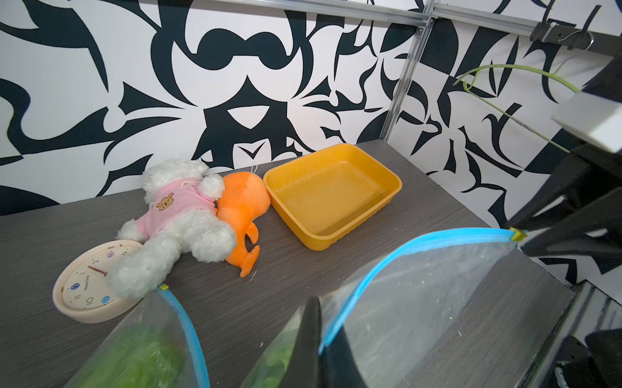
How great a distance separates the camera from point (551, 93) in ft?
1.729

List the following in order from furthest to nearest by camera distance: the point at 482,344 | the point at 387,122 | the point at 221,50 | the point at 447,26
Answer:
the point at 387,122
the point at 447,26
the point at 221,50
the point at 482,344

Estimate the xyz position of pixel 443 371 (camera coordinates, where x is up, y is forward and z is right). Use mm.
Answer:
(-299, 371, 216)

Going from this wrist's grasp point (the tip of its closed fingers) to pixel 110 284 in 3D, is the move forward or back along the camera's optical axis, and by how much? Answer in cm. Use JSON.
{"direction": "forward", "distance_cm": 21.1}

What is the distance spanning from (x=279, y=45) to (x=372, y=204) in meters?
0.462

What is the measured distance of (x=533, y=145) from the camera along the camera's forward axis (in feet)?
1.899

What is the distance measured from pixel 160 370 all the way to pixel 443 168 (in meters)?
0.890

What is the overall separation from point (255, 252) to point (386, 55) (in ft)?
2.351

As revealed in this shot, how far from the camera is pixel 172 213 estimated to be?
1.318 ft

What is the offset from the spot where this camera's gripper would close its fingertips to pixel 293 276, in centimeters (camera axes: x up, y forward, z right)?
(-12.5, 35.4, -4.8)

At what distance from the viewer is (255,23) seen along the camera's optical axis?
48.8cm

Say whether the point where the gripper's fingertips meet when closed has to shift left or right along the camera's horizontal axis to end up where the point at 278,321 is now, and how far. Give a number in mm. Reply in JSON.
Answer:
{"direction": "left", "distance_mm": 69}

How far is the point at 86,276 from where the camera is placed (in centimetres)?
35.1

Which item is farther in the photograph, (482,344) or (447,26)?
(447,26)

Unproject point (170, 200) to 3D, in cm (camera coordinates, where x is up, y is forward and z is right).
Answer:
(-2.5, 41.6, -28.1)

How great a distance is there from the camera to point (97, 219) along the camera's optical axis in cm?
46.7

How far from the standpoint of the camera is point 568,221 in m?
0.183

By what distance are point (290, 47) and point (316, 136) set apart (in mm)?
278

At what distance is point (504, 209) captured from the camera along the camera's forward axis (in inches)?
26.28

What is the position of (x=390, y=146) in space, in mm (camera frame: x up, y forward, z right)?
(155, 913, 307)

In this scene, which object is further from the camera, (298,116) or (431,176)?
(431,176)

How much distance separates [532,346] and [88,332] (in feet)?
2.539

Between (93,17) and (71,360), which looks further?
(93,17)

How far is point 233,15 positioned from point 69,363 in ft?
2.021

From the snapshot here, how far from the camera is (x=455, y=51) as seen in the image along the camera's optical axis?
2.239ft

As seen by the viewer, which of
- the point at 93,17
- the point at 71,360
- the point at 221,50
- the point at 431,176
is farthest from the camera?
the point at 431,176

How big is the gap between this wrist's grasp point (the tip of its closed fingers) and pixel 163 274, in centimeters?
36.3
